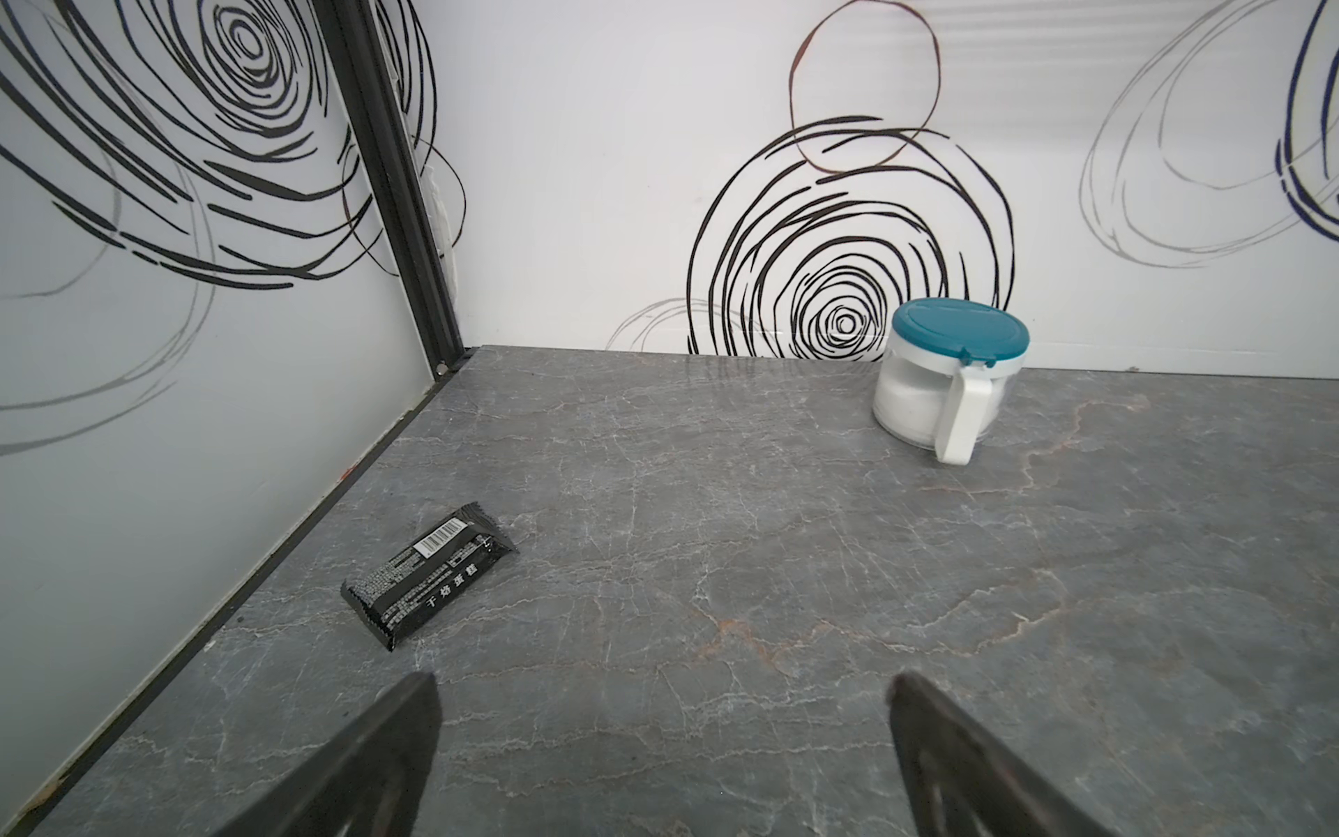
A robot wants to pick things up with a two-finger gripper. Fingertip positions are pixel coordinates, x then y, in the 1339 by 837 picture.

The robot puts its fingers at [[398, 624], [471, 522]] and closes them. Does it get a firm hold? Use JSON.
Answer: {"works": false, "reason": "too_narrow"}

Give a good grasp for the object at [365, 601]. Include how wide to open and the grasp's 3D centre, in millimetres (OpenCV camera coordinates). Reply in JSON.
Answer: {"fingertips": [[405, 541], [475, 599]], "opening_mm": 68, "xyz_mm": [-129, 76, 266]}

